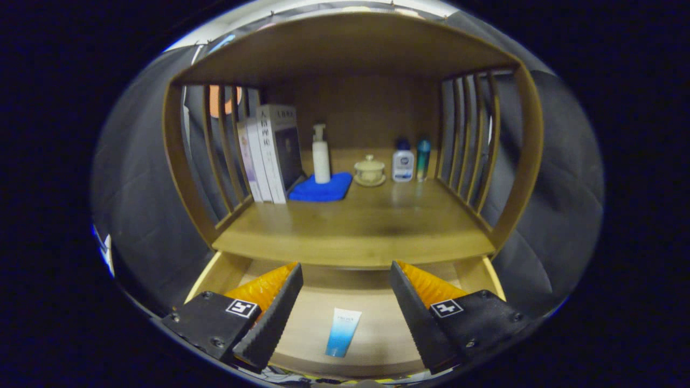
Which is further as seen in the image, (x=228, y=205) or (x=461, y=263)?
(x=228, y=205)

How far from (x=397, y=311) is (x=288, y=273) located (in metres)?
0.25

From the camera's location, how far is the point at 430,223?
0.30 m

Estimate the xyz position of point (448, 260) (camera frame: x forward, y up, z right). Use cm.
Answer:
(21.0, -10.7, 14.6)

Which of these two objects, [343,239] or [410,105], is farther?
[410,105]

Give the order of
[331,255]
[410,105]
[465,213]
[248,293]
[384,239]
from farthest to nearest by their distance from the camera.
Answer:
[410,105]
[465,213]
[384,239]
[331,255]
[248,293]

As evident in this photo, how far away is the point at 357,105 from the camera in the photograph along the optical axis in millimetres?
411

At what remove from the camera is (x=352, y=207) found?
37.5 cm

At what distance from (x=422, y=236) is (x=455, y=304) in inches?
8.51

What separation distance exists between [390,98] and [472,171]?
1.000ft

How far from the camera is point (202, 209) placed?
0.23m

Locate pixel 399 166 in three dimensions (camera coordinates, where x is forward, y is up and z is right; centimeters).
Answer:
(46.0, 9.7, 13.8)

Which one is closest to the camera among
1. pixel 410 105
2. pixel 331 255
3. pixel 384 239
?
pixel 331 255

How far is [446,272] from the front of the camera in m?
0.30

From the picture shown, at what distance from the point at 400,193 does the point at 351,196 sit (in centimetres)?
12.3

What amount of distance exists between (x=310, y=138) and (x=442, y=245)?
0.45m

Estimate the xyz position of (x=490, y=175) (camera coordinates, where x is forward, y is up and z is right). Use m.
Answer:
(0.232, 0.043, 0.252)

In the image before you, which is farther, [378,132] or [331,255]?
[378,132]

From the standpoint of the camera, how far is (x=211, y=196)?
0.83 meters

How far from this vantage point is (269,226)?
315mm

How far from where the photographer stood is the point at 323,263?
0.750 feet

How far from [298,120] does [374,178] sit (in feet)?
0.94

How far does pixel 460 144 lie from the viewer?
331 millimetres
